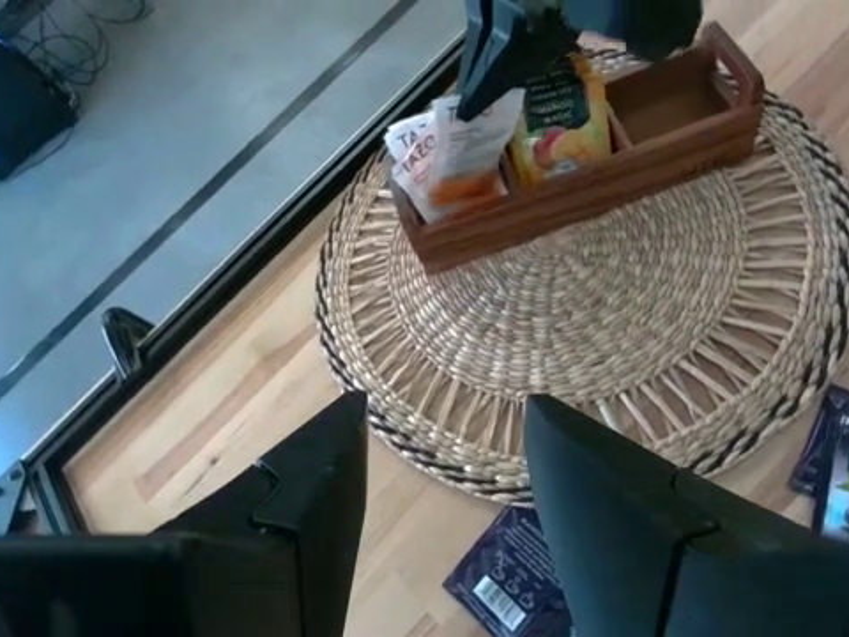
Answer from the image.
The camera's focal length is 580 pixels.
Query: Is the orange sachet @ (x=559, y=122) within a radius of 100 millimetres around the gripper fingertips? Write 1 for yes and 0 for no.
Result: 0
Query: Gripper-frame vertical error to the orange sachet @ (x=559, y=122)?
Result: up 51 millimetres
